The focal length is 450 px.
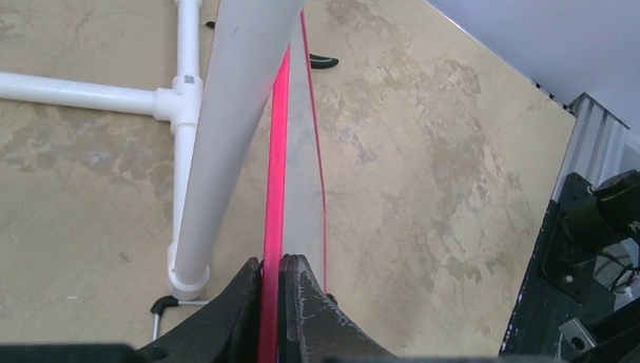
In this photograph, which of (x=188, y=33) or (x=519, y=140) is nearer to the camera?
(x=188, y=33)

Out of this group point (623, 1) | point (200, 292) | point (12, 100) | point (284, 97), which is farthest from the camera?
point (623, 1)

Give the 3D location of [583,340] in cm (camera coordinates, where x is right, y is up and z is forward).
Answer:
(11.4, -6.9, 19.8)

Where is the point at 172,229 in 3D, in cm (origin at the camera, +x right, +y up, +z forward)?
(-14.3, -4.6, 43.2)

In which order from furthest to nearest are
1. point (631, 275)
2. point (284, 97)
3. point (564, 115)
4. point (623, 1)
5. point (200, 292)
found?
point (564, 115)
point (623, 1)
point (631, 275)
point (200, 292)
point (284, 97)

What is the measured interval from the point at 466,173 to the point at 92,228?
18.09 inches

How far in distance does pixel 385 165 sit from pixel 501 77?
318mm

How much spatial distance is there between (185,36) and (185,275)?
0.291 metres

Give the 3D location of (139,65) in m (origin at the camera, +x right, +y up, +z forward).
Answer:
(-0.205, 0.131, 0.506)

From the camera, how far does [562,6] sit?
724mm

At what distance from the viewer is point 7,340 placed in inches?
13.42

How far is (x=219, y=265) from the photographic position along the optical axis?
434mm

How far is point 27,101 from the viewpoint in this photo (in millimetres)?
436

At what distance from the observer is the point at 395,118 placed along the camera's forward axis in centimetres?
61.4

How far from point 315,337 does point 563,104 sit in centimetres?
87.1

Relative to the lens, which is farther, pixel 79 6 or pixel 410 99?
pixel 410 99

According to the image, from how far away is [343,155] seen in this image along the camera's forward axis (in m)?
0.551

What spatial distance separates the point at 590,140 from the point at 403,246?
432 millimetres

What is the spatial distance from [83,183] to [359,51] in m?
0.408

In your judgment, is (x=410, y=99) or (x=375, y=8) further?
(x=375, y=8)

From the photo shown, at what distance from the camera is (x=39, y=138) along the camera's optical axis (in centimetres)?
42.4

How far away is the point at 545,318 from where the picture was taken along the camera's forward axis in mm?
543

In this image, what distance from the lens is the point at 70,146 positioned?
43.2 cm
